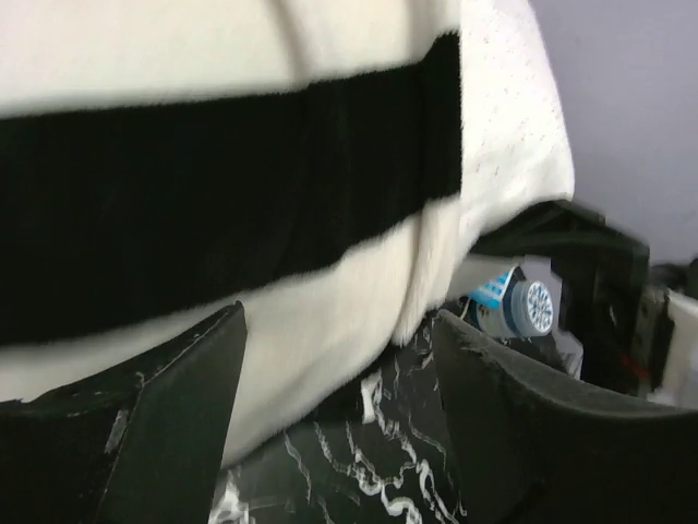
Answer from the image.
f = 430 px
| the surface at <502, 230> vs the pillowcase located at <218, 186> nearer camera | the pillowcase located at <218, 186> |
| farther of the surface at <453, 210> and the surface at <305, 79> | the surface at <453, 210> |
| the surface at <285, 493> camera distance | 0.330 metres |
| camera-nearest of the surface at <329, 312> and the surface at <317, 68> | the surface at <317, 68> |
| the surface at <454, 106> depth value | 0.187 metres |
